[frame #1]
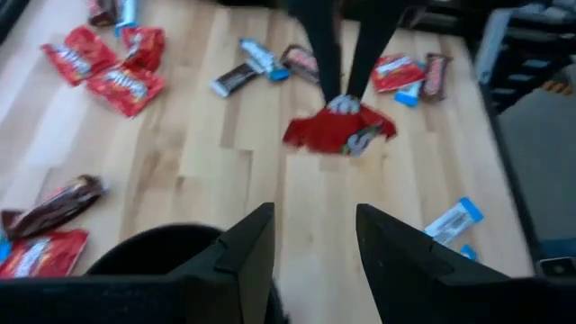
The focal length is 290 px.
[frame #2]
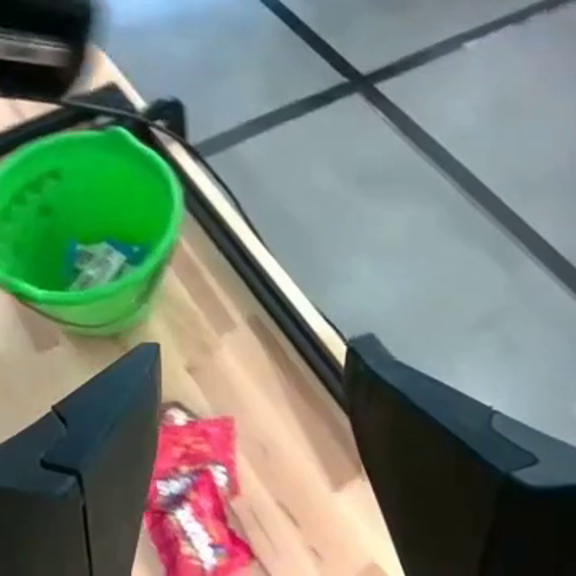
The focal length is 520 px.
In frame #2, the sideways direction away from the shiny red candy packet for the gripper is right.
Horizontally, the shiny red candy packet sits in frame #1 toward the right.
